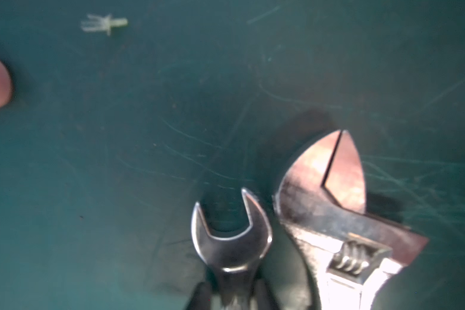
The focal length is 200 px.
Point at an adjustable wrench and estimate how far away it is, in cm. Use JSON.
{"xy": [355, 248], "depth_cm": 7.6}
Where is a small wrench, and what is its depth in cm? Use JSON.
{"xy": [233, 255], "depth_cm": 8.5}
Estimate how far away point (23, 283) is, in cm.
11.1
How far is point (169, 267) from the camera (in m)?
0.098
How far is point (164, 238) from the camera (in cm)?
9.5
